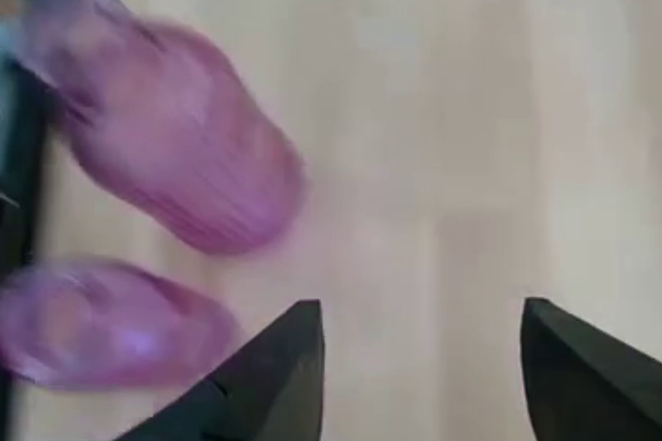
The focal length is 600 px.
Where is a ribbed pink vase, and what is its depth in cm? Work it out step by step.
Location: (177, 141)
Edges: (88, 171), (229, 64)
Apparent size = √((229 − 88)² + (171 − 64)²) = 177 px
Actual size ≈ 5.7 cm
Depth = focal length × actual size / apparent size = 600 × 5.7 / 177 = 19.3 cm
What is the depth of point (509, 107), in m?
0.27
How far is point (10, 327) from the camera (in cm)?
19.0
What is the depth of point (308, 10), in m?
0.30
